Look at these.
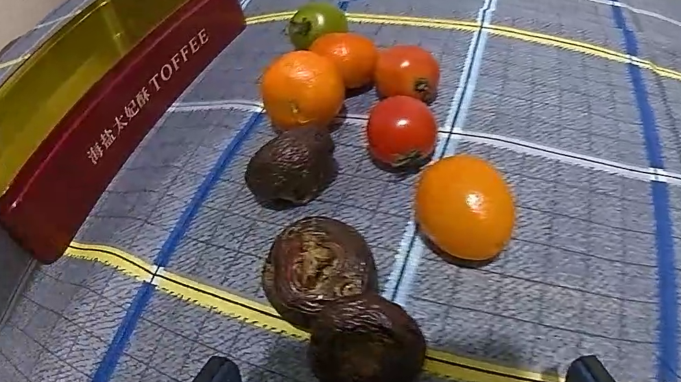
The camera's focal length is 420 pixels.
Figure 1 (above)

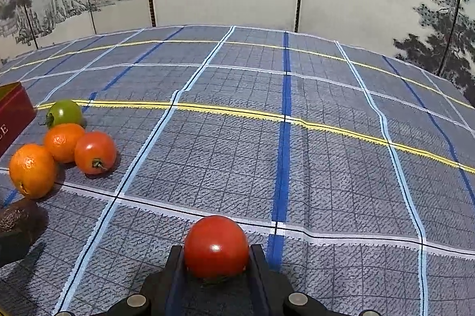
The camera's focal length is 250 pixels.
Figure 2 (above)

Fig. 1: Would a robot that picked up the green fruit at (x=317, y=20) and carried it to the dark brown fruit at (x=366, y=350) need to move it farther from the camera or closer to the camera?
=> closer
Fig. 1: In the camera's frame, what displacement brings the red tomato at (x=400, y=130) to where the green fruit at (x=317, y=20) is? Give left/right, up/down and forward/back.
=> left 4.9 cm, up 8.3 cm, forward 4.9 cm
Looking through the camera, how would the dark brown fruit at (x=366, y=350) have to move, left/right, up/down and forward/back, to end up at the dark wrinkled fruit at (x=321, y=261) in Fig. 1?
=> left 1.5 cm, up 2.5 cm, forward 1.4 cm
